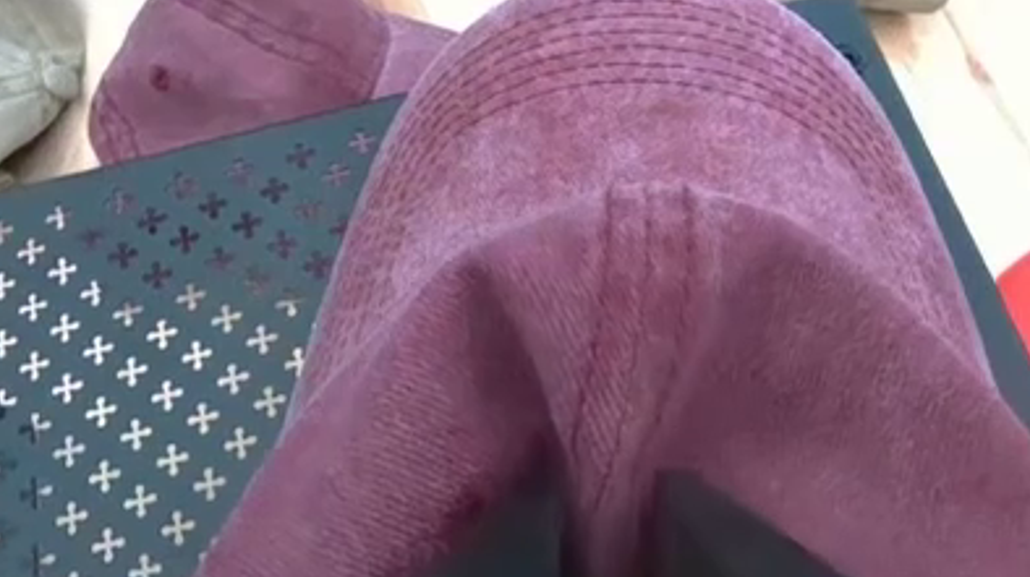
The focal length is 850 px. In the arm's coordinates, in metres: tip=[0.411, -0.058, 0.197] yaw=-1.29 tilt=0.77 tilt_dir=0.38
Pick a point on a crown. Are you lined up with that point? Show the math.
Crown: at (607, 473)
Spot straight below the gripper: (612, 503)
Error right in the picture ≈ 0.000 m
Error up in the picture ≈ -0.001 m
Picture right, in the arm's axes = (cos(yaw), sin(yaw)) = (cos(-1.29), sin(-1.29)) = (0.277, -0.961)
Picture up, in the arm's axes = (-sin(yaw), cos(yaw)) = (0.961, 0.277)
Move = error right · picture right + error up · picture up = 0.000 · (0.277, -0.961) + (-0.001) · (0.961, 0.277) = (-0.001, 0.000) m
Target = tip + move = (0.411, -0.058) + (-0.001, 0.000) = (0.410, -0.058) m
Distance to move = √((-0.001)² + 0.000²) = 0.001 m
Lined up (within 0.02 m)? 0.001 < 0.02, so yes
